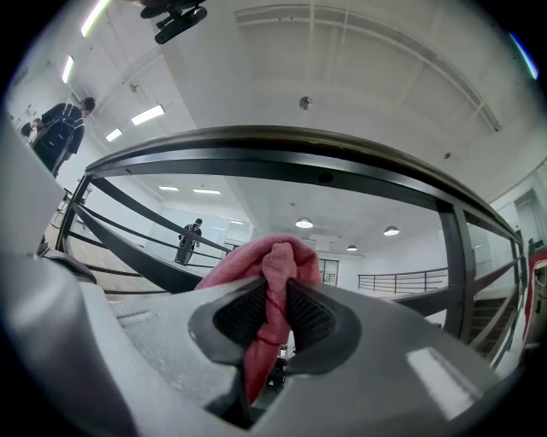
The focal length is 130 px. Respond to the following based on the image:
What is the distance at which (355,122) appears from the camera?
1686mm

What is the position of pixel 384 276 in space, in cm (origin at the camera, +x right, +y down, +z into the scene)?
(446.4, 266.5, 422.2)

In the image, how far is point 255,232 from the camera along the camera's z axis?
16.054ft

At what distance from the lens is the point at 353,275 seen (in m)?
6.14

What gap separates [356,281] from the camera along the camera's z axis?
592.2 centimetres

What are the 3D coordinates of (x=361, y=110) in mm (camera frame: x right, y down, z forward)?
(1320, -1632, 1498)

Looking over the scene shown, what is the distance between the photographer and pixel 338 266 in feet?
21.79

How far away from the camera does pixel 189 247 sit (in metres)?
1.36

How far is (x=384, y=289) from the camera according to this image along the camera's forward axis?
12.840ft

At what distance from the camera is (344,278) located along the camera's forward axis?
6.17 m

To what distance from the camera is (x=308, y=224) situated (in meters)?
3.46
